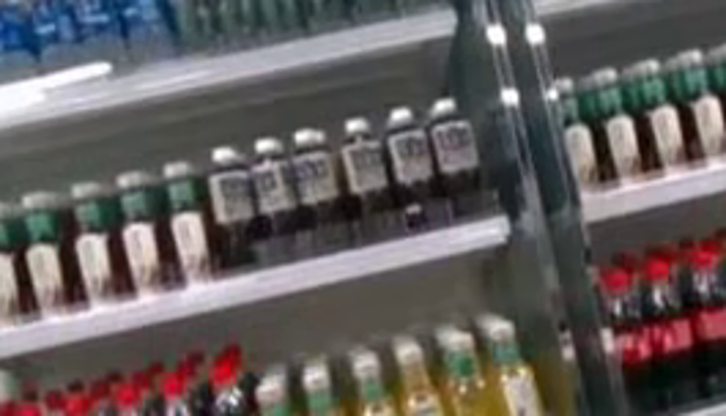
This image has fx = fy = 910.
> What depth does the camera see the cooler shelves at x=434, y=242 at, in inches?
The camera is separated from the cooler shelves at x=434, y=242 by 52.7 in.
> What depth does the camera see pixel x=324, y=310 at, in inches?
The camera is separated from pixel x=324, y=310 by 64.0 in.
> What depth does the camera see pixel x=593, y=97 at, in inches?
The camera is separated from pixel x=593, y=97 by 55.7 in.
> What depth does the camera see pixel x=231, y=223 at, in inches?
The camera is separated from pixel x=231, y=223 by 53.7 in.
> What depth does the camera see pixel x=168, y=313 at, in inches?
The camera is separated from pixel x=168, y=313 by 52.7 in.
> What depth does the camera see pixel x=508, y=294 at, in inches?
The camera is separated from pixel x=508, y=294 by 59.4 in.
